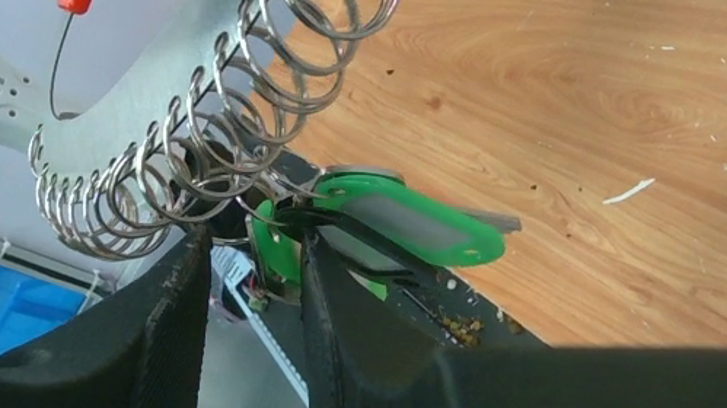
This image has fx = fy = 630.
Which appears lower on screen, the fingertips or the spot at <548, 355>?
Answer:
The spot at <548, 355>
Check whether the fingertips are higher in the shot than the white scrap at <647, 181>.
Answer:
No
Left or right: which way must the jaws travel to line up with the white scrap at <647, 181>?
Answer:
Right
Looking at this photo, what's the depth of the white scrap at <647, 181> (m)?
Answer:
0.392 m
